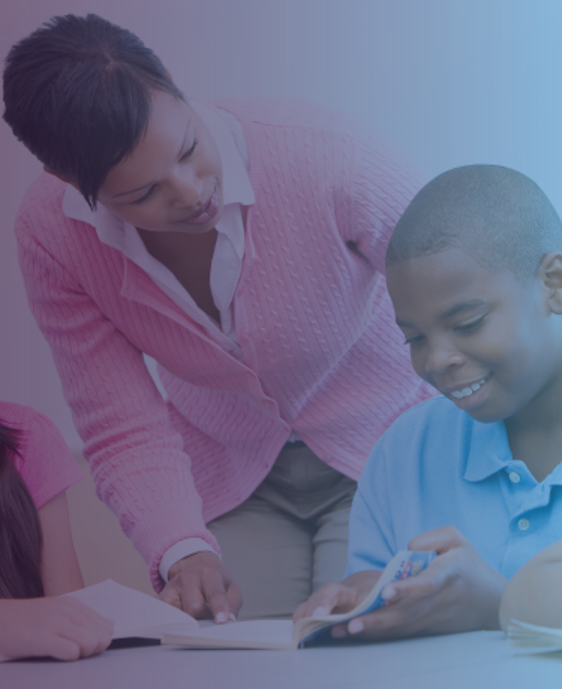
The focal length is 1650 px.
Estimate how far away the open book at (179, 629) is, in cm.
131.9
